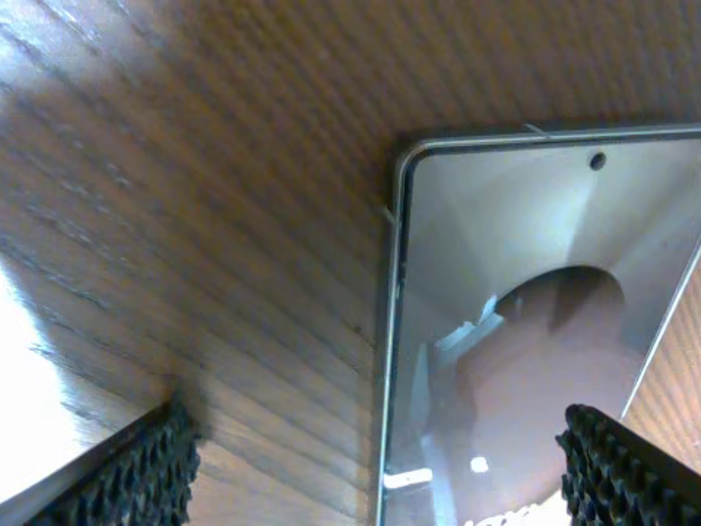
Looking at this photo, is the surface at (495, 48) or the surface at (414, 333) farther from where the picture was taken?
surface at (414, 333)
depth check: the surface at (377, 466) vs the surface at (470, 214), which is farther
surface at (377, 466)
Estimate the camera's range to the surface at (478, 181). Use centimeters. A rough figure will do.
8
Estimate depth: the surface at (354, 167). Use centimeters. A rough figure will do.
8
